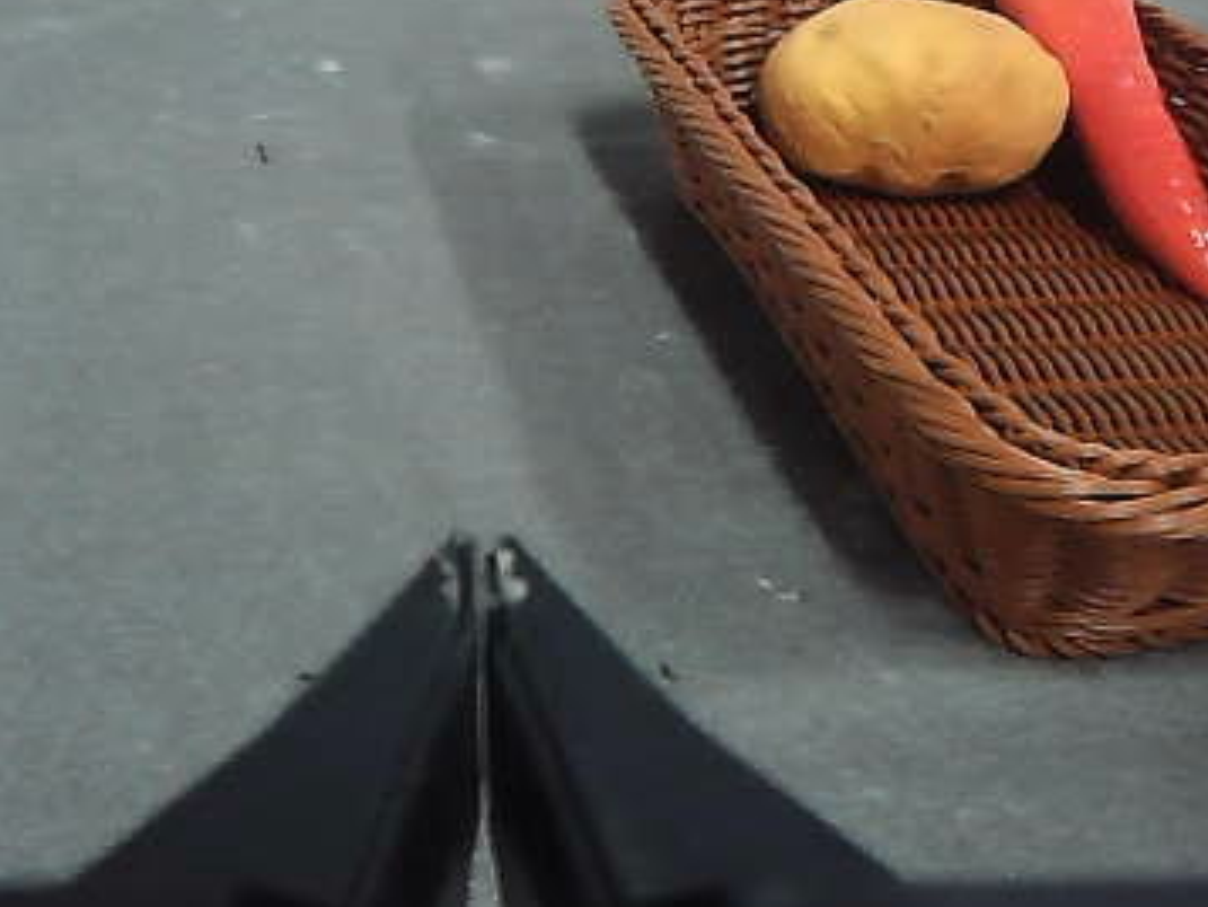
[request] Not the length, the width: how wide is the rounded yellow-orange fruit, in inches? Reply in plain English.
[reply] A grasp on the rounded yellow-orange fruit requires a jaw opening of about 2.3 in.
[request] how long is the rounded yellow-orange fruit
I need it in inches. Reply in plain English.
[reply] The longest measurement of the rounded yellow-orange fruit is around 3.6 in.
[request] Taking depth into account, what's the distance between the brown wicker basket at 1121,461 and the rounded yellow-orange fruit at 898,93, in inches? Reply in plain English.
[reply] The direct distance between the brown wicker basket at 1121,461 and the rounded yellow-orange fruit at 898,93 works out to 8.1 in.
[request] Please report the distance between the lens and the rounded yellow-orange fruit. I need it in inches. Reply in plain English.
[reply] Measured from the camera, the rounded yellow-orange fruit is 18.2 in away.
